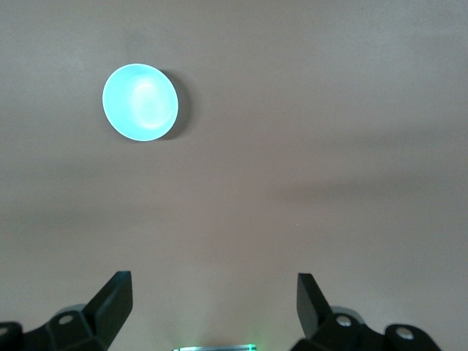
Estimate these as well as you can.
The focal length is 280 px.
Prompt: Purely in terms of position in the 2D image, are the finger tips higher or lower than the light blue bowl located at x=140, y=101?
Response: Lower

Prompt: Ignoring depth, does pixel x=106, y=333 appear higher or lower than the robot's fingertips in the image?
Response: Lower

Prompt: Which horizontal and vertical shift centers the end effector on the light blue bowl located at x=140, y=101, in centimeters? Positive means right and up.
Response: -14.9, +15.1

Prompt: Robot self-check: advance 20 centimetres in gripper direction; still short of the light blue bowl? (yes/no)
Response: Yes

